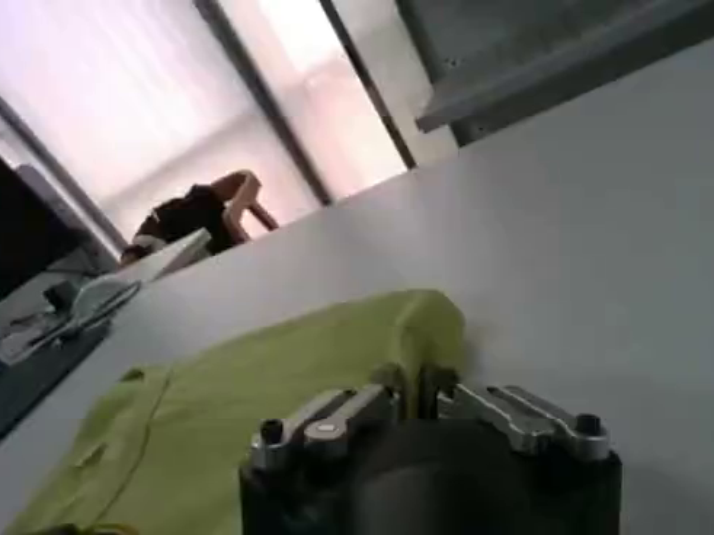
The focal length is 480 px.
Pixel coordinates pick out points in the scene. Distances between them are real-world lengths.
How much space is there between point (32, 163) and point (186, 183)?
825 mm

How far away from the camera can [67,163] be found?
2.42 meters

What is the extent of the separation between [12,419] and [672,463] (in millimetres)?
655

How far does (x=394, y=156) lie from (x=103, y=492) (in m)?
1.63

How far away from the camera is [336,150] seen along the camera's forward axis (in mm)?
1882

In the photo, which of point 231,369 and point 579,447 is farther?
point 231,369

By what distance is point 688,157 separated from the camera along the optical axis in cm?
27.1

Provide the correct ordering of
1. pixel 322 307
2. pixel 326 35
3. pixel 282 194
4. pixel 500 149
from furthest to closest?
pixel 282 194 → pixel 326 35 → pixel 500 149 → pixel 322 307

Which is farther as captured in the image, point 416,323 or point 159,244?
point 159,244

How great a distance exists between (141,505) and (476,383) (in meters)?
0.20

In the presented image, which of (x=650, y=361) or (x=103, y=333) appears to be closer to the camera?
(x=650, y=361)

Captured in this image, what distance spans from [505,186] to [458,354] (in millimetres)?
190

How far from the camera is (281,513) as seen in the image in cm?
12.1

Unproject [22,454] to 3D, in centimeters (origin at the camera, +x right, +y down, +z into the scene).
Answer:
(-31.5, 17.7, 48.0)

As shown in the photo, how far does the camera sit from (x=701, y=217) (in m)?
0.22

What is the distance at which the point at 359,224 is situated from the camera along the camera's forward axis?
1.631 feet

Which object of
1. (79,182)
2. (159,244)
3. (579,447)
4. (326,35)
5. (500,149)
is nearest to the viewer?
(579,447)

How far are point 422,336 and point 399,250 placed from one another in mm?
154

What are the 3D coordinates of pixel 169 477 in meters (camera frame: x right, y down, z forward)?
(-0.105, 0.118, 0.278)

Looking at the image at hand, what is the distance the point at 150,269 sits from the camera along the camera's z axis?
947 millimetres

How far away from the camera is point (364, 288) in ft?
1.21

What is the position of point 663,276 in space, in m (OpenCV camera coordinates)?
(0.138, 0.004, 0.204)

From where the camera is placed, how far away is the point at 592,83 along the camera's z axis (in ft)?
3.99
